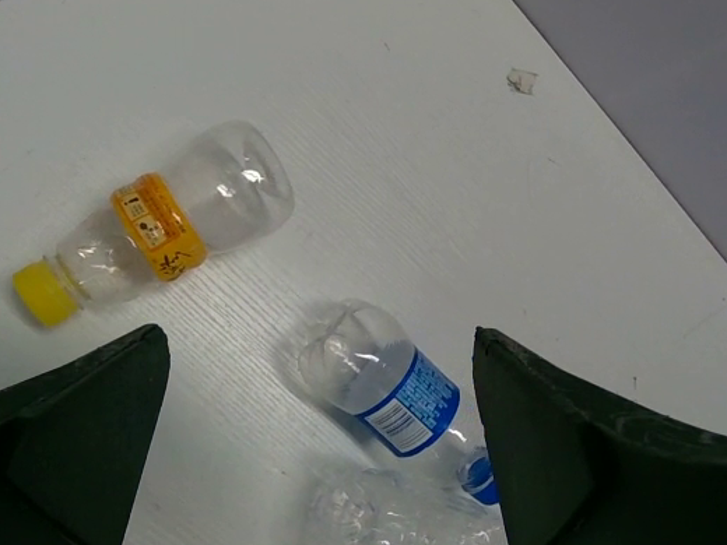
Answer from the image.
If the camera were centred on the blue-capped bottle at column 362, row 364 and should pan to centre the yellow-labelled bottle at column 222, row 196, which pan direction would be an error, right or left?
Answer: right
In a Cartesian frame with y pointing up over the image, would subtracting the y of the yellow-labelled bottle at column 222, row 196 from the y of the blue-capped bottle at column 362, row 364 give a positive or negative number?
Answer: negative
A person facing toward the camera: which side of the yellow-labelled bottle at column 222, row 196 is the blue-capped bottle at column 362, row 364 on for them, right or left?
Answer: left
